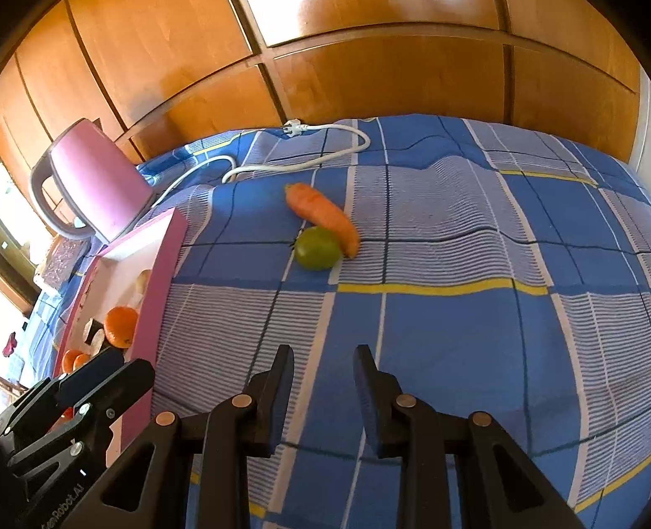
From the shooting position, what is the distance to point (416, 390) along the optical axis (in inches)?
4.79

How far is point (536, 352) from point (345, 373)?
0.397 feet

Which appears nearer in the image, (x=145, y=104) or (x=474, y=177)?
(x=474, y=177)

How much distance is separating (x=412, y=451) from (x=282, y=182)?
268mm

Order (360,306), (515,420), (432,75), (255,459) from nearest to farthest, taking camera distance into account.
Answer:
(515,420) < (255,459) < (360,306) < (432,75)

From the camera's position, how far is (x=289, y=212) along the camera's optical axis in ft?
0.83

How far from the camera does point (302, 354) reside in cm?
15.4

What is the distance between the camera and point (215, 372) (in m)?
0.16

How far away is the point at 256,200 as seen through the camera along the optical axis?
0.894ft

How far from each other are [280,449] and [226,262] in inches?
6.72

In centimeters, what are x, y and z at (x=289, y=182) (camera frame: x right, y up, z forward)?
(-3.9, 9.0, 26.8)

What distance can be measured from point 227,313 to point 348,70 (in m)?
0.38

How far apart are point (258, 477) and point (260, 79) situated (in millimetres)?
497

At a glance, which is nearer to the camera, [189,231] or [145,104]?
[189,231]

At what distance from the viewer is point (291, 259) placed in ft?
0.70

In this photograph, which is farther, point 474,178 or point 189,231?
point 189,231

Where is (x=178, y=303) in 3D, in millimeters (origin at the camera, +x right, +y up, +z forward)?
(-137, -35, 210)

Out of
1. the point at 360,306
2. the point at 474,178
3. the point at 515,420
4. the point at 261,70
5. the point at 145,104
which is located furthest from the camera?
the point at 145,104

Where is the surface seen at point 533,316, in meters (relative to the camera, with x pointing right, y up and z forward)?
(0.136, -0.031, 0.125)

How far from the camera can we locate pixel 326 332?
16.1cm

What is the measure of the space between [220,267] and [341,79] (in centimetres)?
33.5

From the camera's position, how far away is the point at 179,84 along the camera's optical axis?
1.112 ft

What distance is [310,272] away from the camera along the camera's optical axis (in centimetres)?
19.9
